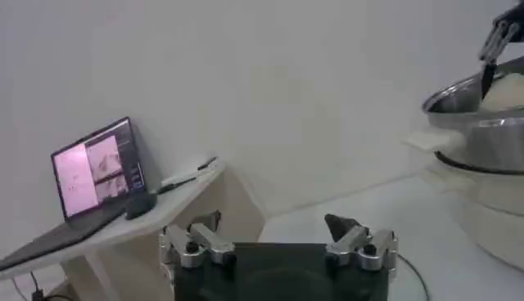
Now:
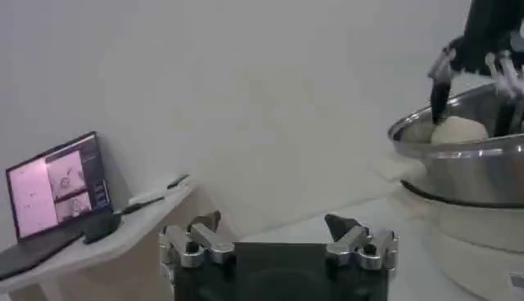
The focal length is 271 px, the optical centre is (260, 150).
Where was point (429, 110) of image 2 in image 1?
[470, 81]
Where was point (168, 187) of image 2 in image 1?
[198, 169]
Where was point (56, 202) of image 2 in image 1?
[96, 184]
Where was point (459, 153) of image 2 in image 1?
[502, 120]
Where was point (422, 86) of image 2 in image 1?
[458, 59]
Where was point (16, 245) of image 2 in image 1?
[64, 223]
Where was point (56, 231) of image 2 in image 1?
[98, 211]
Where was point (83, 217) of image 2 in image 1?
[120, 197]
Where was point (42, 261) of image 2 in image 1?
[90, 234]
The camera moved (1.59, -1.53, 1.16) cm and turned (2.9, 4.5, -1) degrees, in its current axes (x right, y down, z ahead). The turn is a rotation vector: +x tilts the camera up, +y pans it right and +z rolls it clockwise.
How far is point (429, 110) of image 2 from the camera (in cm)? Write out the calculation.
In image 1: (470, 81)
Lens distortion: small
With the camera's turn undone = (470, 81) rotated by (-2.9, -4.5, 1) degrees = (437, 102)
Shift in x = 437 − 429 = 8 px, too small to triangulate
Estimated depth ≈ 46.2 cm
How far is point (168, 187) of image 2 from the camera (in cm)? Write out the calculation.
In image 1: (198, 169)
Lens distortion: small
With the camera's turn undone = (198, 169) rotated by (-2.9, -4.5, 1) degrees = (174, 182)
Shift in x = 174 − 168 = 6 px, too small to triangulate
Estimated depth ≈ 72.7 cm
